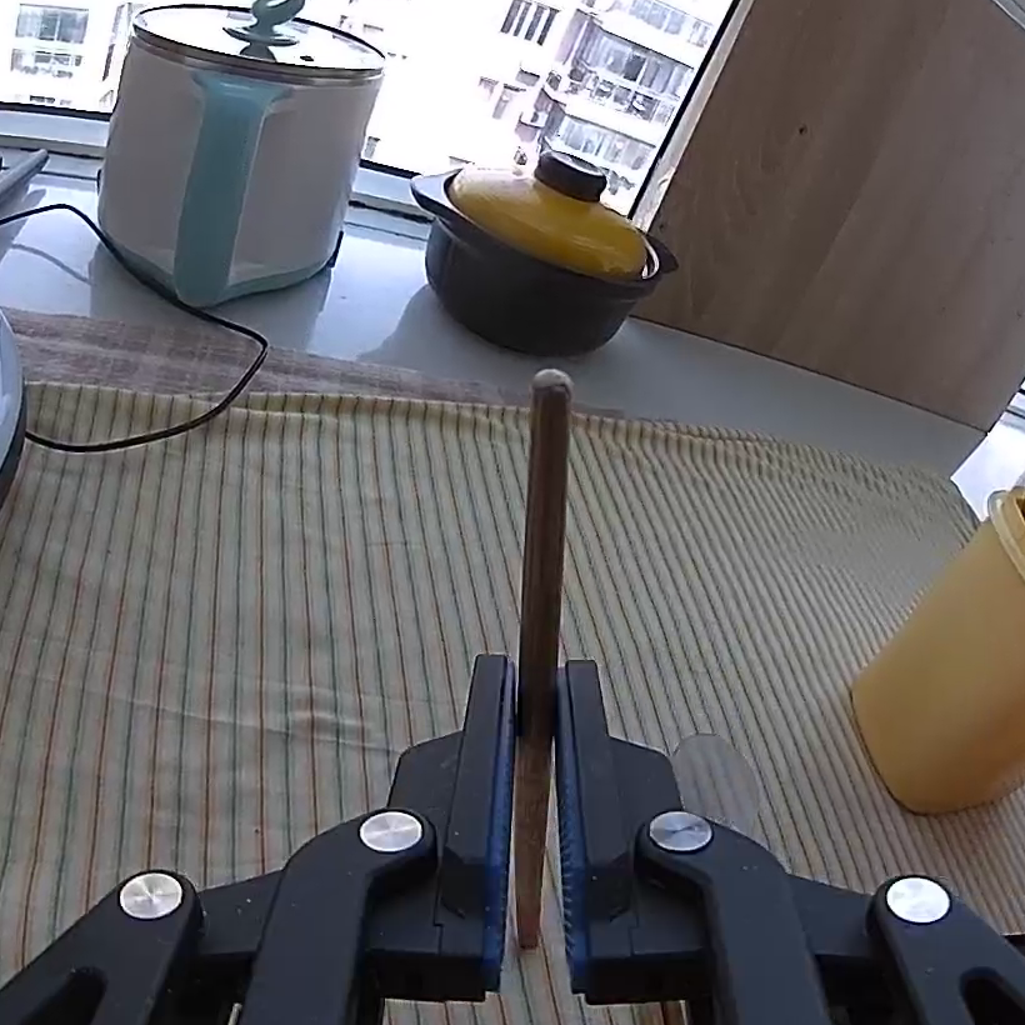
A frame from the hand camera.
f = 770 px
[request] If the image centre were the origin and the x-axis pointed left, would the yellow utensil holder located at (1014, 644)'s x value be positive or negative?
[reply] negative
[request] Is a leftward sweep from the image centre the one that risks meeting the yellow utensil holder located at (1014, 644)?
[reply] no
